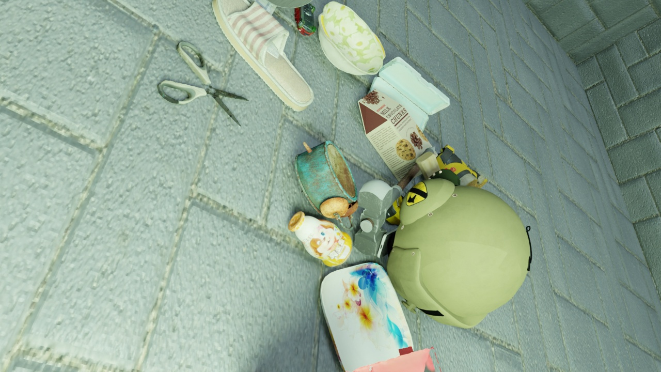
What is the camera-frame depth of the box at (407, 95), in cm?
114.4
